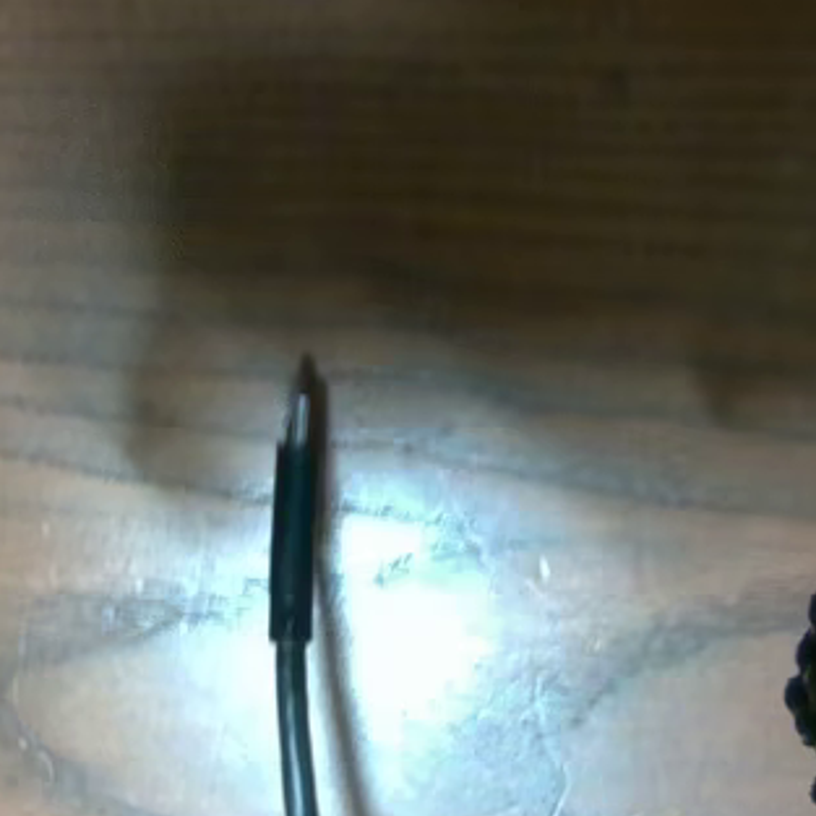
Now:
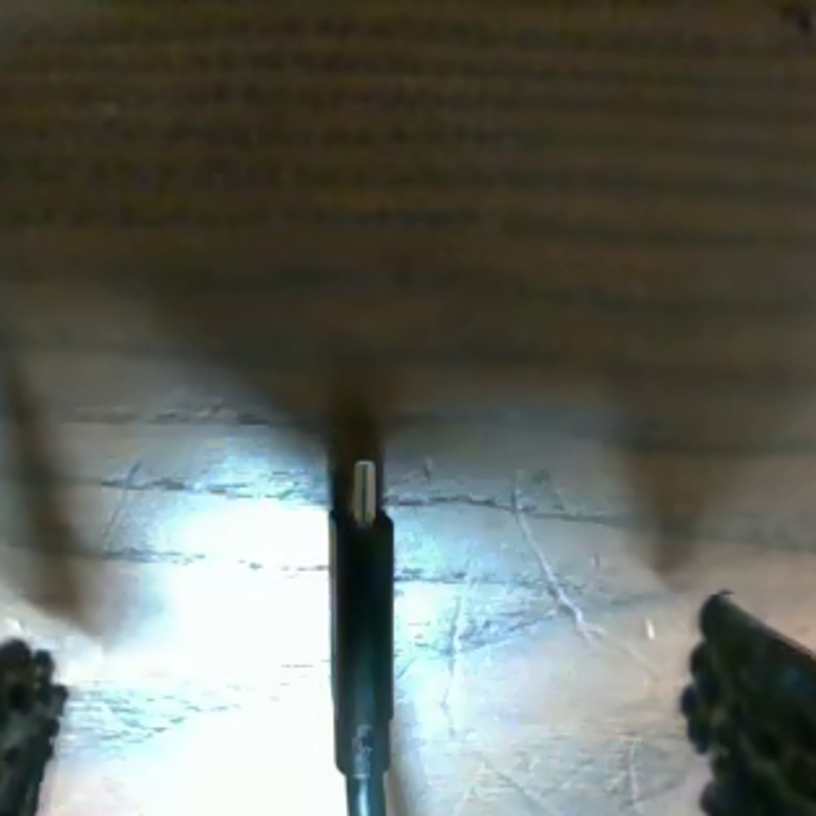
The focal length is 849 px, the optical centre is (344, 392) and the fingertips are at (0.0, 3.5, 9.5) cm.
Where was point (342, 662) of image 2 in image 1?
[276, 543]
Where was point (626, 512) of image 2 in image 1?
[518, 463]
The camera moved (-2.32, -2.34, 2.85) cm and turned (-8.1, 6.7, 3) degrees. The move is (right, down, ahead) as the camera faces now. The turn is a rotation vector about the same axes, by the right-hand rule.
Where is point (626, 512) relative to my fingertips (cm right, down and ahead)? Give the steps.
Match in image 1: (518, 463)
Lens distortion: small
Corrected for the turn = (518, 463) rotated by (8.1, -6.7, -3) degrees = (417, 336)
Parallax in x = 417 − 626 = -209 px
Pixels from centre = 417 − 344 = 73 px
Depth = (focal length × move right − pixels from centre × move ahead) ÷ parallax = (849 × (-2.32) − 73 × 2.85) ÷ (-209) = (-1969.68 − 208.05) ÷ (-209) = -2177.73 ÷ (-209) = 10.4 cm
Right of the camera = (x − centre x) × depth ÷ focal length = (626 − 344) × 10.4 ÷ 849 = 3.5 cm
Down from the camera = (y − centre y) × depth ÷ focal length = (512 − 392) × 10.4 ÷ 849 = 1.5 cm
Offset = (right, down, depth) − fingertips = (3.5, 1.5, 10.4) − (0.0, 3.5, 9.5) = (3.5, -2.0, 0.9) cm
Between the fingers? no
